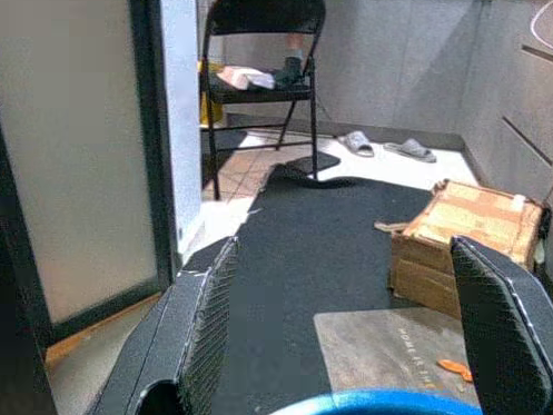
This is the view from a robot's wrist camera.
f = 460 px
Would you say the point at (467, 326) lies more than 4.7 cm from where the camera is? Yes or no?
Yes
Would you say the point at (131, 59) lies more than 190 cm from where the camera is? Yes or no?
No
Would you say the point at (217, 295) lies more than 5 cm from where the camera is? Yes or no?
Yes
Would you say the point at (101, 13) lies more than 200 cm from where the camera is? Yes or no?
No
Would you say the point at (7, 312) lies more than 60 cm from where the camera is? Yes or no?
No
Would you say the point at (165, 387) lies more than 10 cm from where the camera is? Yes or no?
No
